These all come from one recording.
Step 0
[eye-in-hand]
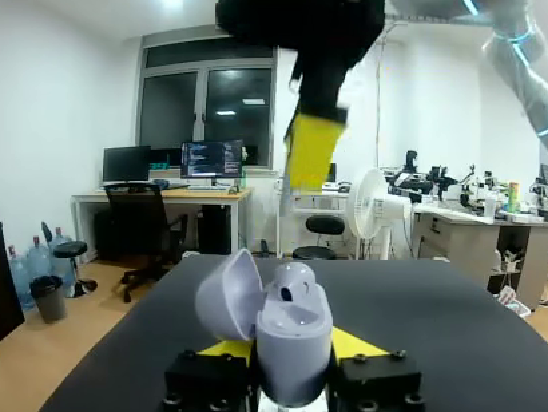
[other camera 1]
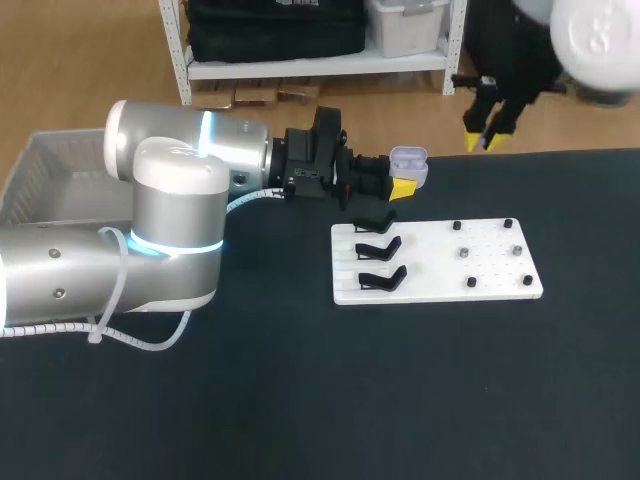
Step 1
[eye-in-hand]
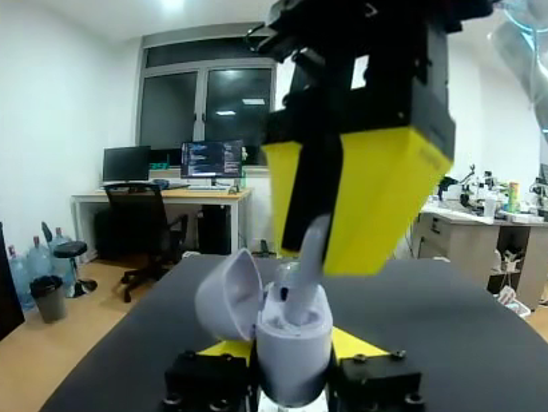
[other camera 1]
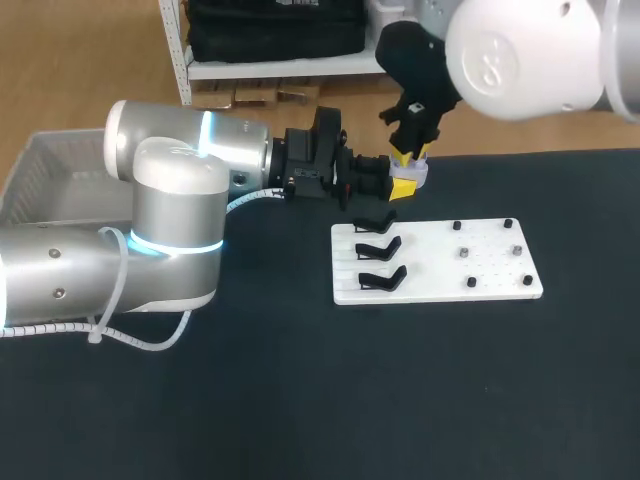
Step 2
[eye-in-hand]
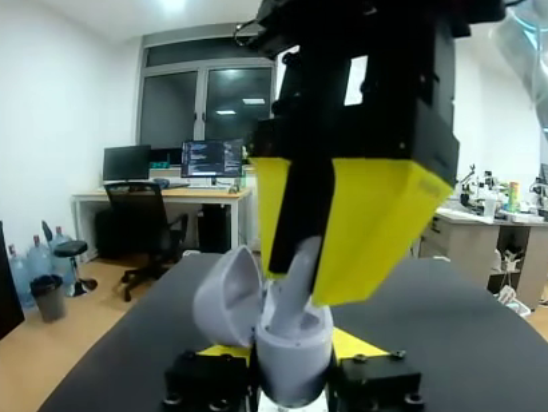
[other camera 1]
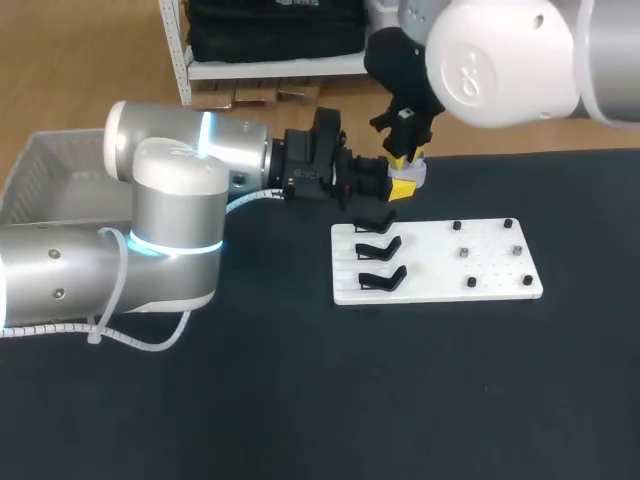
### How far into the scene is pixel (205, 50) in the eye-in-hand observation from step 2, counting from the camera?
Maybe 2.8 m.

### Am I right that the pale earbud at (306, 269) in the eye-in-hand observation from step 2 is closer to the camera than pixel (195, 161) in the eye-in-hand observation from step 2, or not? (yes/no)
yes

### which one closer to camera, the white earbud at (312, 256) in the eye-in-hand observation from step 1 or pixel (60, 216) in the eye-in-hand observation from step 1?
That would be the white earbud at (312, 256) in the eye-in-hand observation from step 1.

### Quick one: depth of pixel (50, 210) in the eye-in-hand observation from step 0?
It's 1.9 m away.

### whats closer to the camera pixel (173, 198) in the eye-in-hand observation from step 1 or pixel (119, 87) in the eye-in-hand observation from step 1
It's pixel (173, 198) in the eye-in-hand observation from step 1.

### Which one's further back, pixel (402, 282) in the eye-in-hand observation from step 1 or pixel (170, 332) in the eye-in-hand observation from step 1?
Pixel (402, 282) in the eye-in-hand observation from step 1, by depth.

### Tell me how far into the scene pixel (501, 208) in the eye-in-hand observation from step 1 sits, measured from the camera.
Roughly 1.4 m from the viewpoint.

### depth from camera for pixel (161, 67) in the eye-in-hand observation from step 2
2.9 m.

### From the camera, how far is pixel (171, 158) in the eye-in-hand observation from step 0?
Roughly 3.1 m from the viewpoint.

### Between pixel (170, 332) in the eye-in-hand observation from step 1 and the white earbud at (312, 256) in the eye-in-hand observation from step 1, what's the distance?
0.4 m or so.

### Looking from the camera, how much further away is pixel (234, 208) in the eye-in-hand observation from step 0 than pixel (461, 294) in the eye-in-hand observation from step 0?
Close to 1.7 m.

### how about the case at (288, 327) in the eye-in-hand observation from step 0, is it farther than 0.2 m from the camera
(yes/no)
no

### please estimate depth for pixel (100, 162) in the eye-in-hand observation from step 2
2.6 m.

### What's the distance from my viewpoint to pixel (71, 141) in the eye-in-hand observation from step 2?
It's about 2.1 m away.

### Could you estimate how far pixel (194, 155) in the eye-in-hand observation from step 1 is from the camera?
2.5 m or so.

